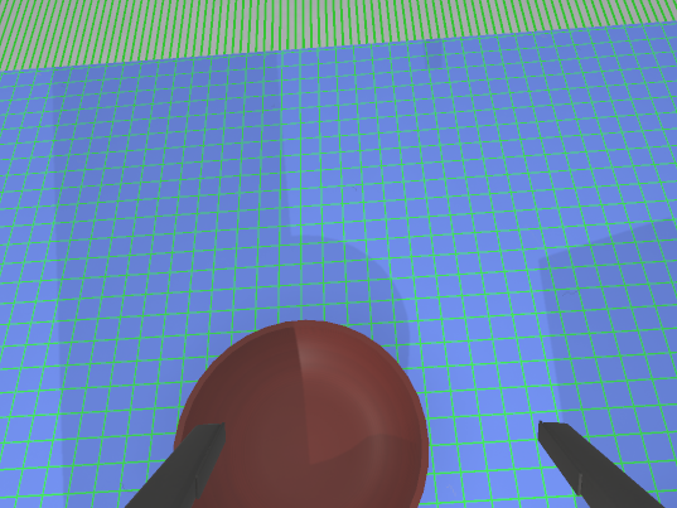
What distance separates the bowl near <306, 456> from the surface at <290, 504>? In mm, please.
21 millimetres
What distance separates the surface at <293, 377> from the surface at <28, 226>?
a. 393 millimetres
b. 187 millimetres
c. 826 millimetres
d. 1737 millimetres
b
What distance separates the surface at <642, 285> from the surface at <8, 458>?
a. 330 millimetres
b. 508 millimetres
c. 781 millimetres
a
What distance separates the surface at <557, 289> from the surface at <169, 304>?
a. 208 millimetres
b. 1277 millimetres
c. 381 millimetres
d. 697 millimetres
a
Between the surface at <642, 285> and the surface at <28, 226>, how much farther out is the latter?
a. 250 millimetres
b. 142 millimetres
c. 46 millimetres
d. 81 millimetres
c
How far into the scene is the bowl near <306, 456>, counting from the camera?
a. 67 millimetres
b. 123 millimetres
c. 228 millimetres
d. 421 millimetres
c
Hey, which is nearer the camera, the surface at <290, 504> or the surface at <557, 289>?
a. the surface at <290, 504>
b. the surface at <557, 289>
a
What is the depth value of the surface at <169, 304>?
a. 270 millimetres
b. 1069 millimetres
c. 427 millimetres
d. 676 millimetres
a
